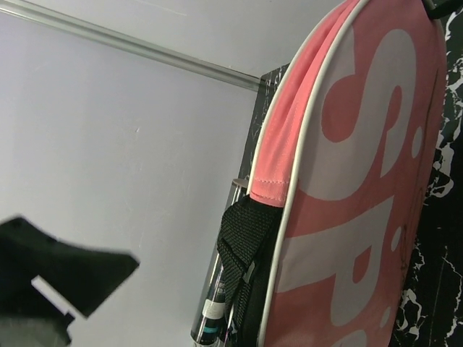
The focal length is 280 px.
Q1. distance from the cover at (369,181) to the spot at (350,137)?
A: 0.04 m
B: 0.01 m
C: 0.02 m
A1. A: 0.04 m

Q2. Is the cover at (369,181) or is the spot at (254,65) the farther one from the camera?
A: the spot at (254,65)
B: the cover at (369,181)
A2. A: the spot at (254,65)

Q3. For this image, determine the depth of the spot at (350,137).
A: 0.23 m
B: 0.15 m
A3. B: 0.15 m

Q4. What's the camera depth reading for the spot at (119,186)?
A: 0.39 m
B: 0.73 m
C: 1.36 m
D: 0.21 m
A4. B: 0.73 m

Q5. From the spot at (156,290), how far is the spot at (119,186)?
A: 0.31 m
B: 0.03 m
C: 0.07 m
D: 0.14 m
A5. A: 0.31 m

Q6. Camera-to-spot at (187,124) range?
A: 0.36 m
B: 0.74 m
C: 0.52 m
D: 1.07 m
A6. B: 0.74 m

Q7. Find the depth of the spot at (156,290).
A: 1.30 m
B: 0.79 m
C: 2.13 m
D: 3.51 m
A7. B: 0.79 m

